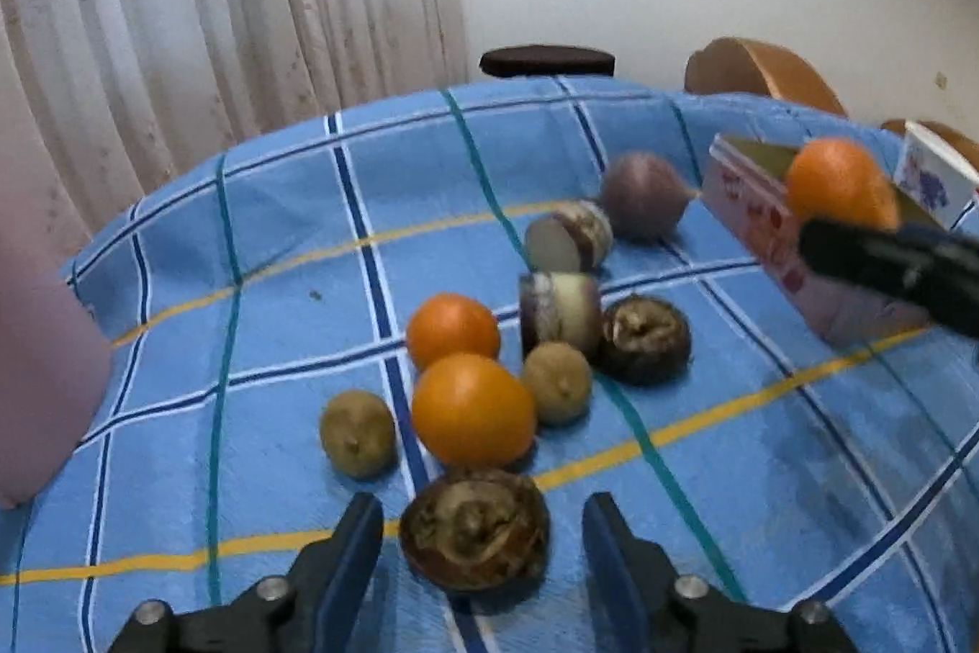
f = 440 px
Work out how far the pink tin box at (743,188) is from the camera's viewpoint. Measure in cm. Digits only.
20.6
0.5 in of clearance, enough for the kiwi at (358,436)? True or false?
False.
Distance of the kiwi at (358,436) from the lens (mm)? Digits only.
135
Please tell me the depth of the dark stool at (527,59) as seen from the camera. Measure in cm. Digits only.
146.3
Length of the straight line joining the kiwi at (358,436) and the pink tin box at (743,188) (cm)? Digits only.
24.5
